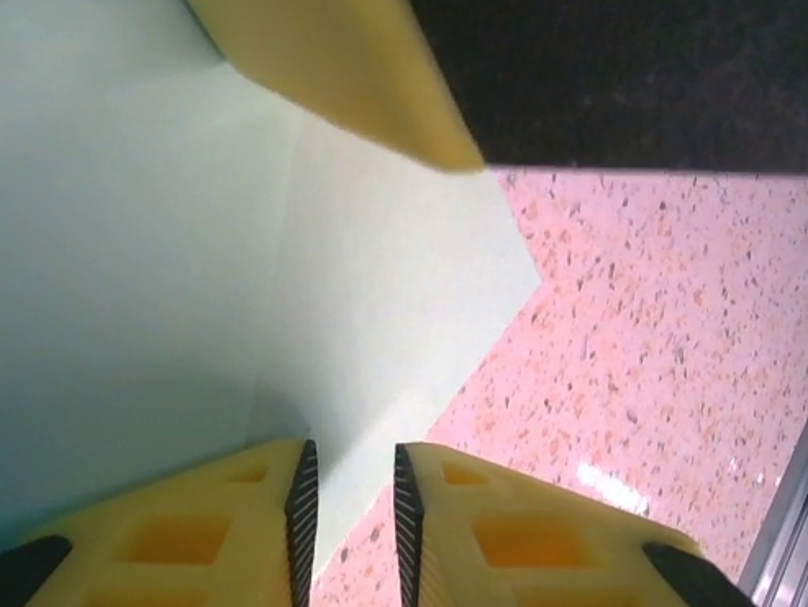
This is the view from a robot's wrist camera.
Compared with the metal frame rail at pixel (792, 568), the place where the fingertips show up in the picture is higher.
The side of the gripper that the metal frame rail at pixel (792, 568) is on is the right.
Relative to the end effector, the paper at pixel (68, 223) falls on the left.
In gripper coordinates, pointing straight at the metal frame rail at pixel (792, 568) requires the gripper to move down.
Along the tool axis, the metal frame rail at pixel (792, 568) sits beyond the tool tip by 0.10 m.
